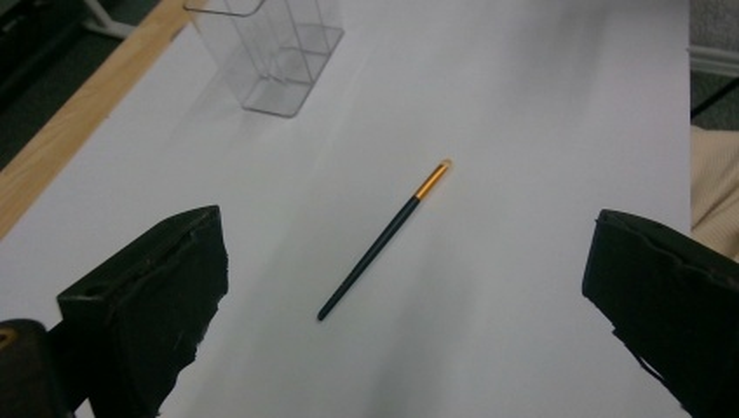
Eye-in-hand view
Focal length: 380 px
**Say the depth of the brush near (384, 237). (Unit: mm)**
approx. 269 millimeters

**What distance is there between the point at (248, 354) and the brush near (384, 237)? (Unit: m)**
approx. 0.119 meters

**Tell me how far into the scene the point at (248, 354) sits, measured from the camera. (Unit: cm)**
approx. 24.5 centimeters

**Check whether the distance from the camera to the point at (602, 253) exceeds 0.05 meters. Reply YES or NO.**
YES

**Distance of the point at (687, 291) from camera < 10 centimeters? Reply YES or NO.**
YES

